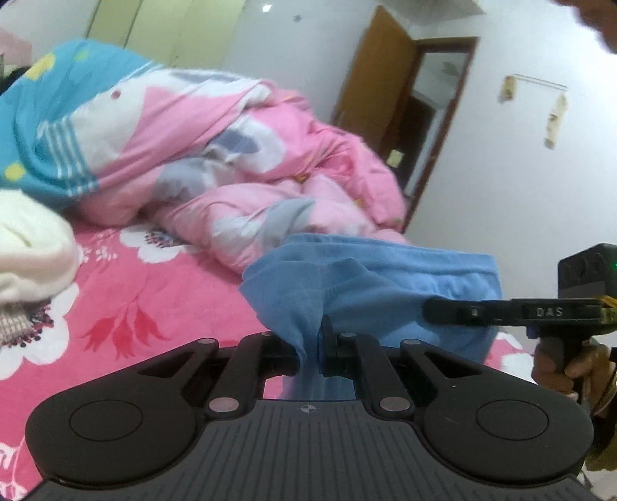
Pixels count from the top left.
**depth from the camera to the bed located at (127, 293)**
42.7 centimeters

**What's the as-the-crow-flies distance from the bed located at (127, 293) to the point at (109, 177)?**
24.8 centimeters

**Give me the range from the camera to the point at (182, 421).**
5.1 centimeters

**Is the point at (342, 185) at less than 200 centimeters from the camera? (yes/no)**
yes

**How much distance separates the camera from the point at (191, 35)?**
127.0 centimeters

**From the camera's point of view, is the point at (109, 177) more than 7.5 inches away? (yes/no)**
yes

